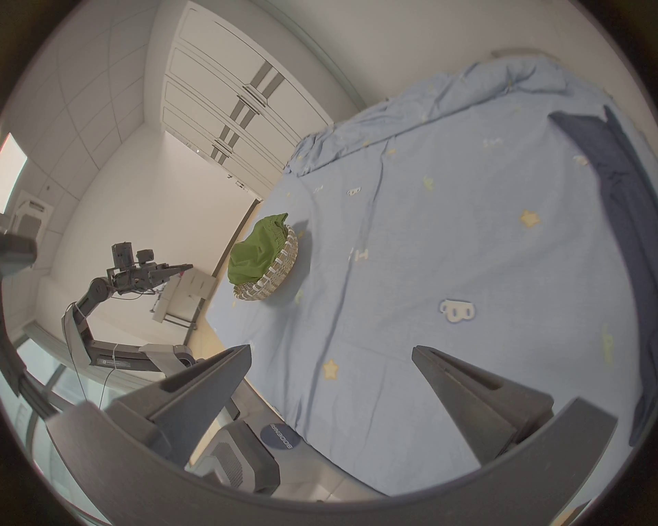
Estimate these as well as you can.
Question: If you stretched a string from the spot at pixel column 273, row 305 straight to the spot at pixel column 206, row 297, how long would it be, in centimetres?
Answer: 296.1 centimetres

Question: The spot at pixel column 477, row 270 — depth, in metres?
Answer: 0.214 metres

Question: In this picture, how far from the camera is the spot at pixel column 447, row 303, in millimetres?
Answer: 226 millimetres

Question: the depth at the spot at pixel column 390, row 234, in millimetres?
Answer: 354 millimetres

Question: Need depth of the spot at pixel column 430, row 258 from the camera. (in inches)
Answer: 10.9 inches

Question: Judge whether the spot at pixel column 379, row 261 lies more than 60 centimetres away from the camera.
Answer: no

